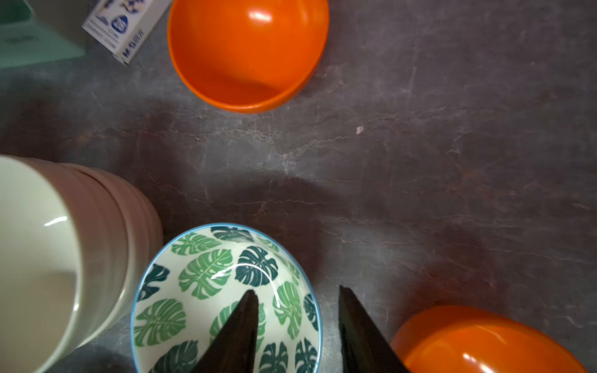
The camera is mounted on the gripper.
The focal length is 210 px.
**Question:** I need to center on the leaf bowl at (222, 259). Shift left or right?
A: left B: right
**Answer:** A

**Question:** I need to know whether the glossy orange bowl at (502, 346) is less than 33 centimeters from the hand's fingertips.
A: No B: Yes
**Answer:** B

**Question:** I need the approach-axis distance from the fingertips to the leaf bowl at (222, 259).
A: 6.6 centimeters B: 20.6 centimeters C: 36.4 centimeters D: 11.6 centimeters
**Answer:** A

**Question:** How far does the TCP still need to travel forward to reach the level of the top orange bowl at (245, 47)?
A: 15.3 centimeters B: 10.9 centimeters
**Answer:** A

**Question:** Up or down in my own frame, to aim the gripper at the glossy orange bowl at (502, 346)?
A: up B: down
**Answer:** B

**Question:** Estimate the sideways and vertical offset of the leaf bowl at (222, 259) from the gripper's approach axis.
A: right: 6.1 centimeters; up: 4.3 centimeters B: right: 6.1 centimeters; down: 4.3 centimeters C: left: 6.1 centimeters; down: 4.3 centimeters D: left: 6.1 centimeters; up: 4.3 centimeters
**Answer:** C

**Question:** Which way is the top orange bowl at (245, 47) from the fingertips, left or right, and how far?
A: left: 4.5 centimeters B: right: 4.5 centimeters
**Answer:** A

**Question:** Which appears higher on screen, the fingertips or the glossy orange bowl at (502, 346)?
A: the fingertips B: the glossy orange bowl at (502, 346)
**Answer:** A

